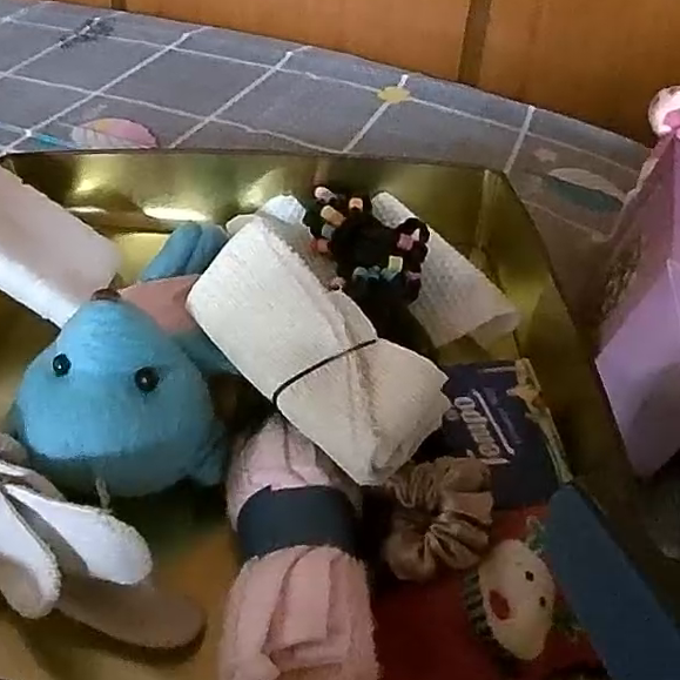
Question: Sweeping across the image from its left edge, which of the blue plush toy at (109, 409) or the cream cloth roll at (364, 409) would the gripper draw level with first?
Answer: The blue plush toy

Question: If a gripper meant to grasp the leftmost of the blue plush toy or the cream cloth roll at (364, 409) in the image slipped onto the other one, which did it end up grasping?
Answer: The cream cloth roll

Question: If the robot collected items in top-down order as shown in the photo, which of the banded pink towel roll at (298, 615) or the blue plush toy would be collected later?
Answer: The banded pink towel roll

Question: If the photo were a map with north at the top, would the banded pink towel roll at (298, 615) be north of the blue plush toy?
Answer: No

